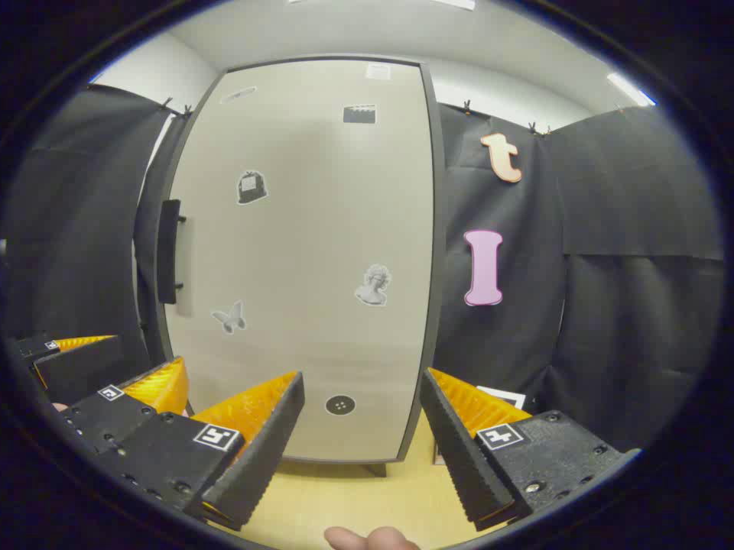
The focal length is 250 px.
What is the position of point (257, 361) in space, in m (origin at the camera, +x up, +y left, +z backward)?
(-0.117, 0.130, -0.254)

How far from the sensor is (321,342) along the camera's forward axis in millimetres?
257

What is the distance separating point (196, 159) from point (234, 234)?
15.8 cm

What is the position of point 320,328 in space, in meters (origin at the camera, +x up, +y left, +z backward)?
(-0.067, 0.050, -0.257)

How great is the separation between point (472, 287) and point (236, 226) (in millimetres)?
652

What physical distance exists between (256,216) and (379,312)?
0.609 feet

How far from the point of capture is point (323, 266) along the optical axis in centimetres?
25.7

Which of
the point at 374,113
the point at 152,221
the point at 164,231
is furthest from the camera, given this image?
the point at 152,221

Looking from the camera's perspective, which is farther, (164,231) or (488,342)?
(488,342)

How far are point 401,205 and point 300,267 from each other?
134 mm

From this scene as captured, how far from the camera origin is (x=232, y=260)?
0.827 feet

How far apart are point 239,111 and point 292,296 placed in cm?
32.5

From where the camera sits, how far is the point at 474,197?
0.71 metres

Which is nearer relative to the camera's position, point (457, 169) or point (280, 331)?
point (280, 331)

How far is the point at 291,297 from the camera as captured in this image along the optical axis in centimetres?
25.6

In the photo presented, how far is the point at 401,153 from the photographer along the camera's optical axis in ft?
0.84

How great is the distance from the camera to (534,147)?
70.4cm

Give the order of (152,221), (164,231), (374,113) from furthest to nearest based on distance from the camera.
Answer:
(152,221) > (374,113) > (164,231)

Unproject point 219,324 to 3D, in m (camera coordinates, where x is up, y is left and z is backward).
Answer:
(-0.067, 0.178, -0.251)

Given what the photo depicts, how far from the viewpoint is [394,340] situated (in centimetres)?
26.0

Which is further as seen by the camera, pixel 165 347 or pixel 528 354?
pixel 528 354

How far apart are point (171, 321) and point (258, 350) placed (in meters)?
0.14

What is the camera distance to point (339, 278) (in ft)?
0.84
